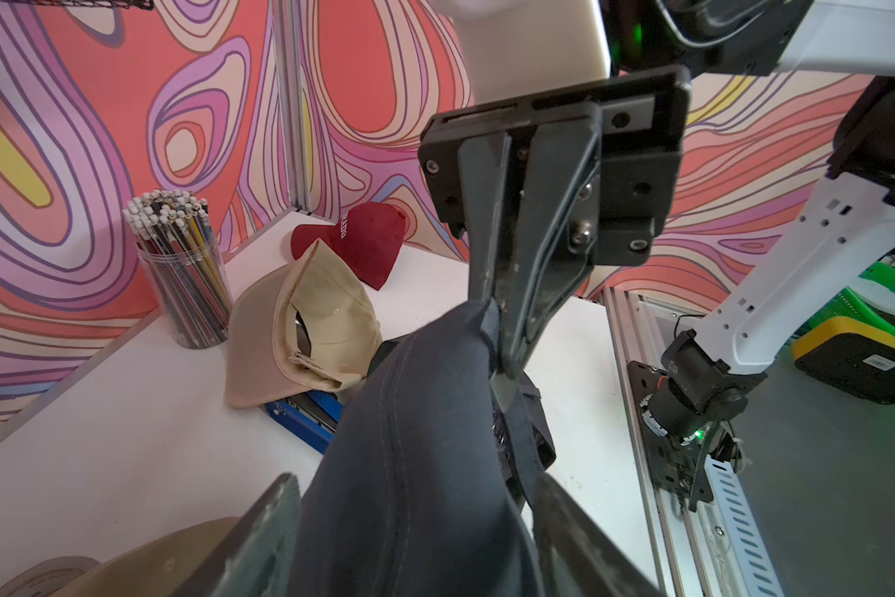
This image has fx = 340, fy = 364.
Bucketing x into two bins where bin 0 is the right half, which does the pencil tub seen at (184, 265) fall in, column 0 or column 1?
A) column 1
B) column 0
A
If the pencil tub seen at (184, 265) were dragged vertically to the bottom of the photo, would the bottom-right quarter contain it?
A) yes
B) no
B
